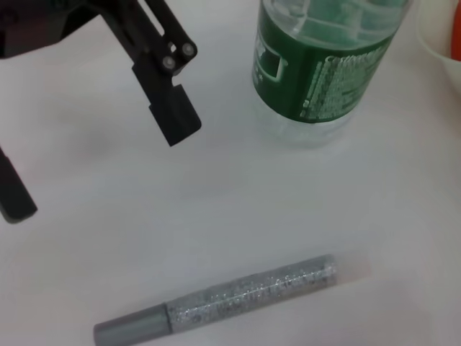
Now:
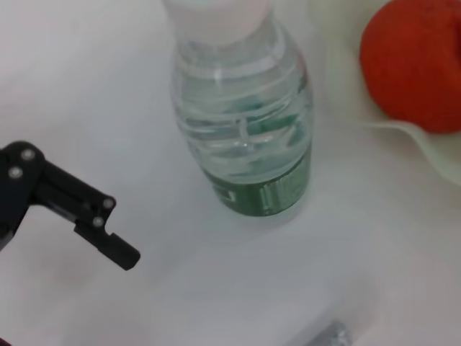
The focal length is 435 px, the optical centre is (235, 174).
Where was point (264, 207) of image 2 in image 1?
[304, 103]
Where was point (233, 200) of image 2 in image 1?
[277, 79]
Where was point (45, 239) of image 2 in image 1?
[54, 67]
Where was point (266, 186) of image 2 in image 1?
[327, 60]
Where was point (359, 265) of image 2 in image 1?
[371, 215]
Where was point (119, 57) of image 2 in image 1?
out of view
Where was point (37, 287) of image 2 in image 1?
[26, 107]
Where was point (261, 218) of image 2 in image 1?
[291, 121]
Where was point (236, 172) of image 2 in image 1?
[306, 23]
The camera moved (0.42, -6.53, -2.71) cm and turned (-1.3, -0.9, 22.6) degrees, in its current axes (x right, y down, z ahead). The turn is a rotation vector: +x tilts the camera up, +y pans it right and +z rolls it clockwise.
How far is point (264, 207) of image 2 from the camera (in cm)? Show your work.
Match in image 1: (304, 103)
Lens distortion: small
Without the rotation = (304, 103) rotated by (1.3, 0.9, -22.6) degrees = (276, 70)
Shift in y = 70 - 207 = -137 px
Pixels from centre = 70 - 174 = -104 px
Depth = (focal length * move down - pixels from centre * move ahead) / shift = (435 * (-6.53) - (-104) * (-2.71)) / (-137) = (-2840.55 - 281.84) / (-137) = -3122.39 / (-137) = 22.8 cm
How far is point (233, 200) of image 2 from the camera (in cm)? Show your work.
Match in image 1: (277, 79)
Lens distortion: small
Without the rotation = (277, 79) rotated by (1.3, 0.9, -22.6) degrees = (242, 58)
Shift in y = 58 - 200 = -142 px
Pixels from centre = 58 - 174 = -116 px
Depth = (focal length * move down - pixels from centre * move ahead) / shift = (435 * (-6.53) - (-116) * (-2.71)) / (-142) = (-2840.55 - 314.36) / (-142) = -3154.91 / (-142) = 22.2 cm
